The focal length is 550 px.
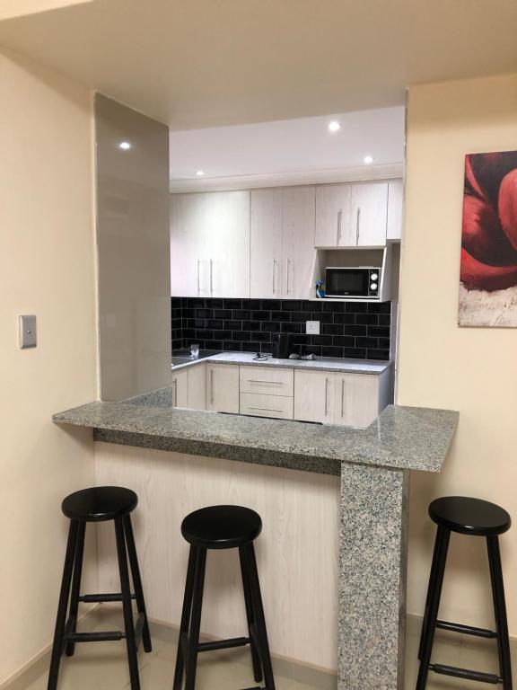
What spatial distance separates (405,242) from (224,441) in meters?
1.09

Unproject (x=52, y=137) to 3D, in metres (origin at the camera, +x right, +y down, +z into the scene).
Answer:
(-0.79, -0.80, 2.12)

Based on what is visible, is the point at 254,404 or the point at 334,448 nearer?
the point at 334,448

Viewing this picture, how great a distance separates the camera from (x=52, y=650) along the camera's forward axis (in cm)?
204

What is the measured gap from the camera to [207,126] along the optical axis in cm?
269

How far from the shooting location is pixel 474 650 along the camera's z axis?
2.25m

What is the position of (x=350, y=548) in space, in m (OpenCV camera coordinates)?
(0.29, 0.64, 1.74)

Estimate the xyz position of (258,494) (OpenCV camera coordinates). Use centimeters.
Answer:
(0, 57, 209)

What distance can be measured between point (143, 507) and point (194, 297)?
3308 mm

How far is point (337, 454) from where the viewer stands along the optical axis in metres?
1.68

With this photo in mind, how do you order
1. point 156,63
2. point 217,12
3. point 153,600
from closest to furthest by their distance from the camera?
point 217,12 < point 156,63 < point 153,600

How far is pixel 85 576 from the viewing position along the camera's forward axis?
243cm

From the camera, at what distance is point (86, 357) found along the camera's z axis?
2371 millimetres

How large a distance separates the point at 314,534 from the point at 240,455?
395 millimetres

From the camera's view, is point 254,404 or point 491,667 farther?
point 254,404

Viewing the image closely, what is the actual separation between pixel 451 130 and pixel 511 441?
4.02 feet

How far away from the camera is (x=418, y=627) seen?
2.29 meters

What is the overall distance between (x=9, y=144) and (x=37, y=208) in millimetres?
240

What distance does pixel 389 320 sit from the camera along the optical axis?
479 centimetres

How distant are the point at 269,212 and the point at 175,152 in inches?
44.3

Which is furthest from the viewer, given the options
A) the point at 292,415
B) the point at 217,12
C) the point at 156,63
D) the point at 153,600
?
the point at 292,415

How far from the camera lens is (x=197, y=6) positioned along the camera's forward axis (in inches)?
61.4

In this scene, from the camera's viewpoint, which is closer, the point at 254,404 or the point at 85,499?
the point at 85,499
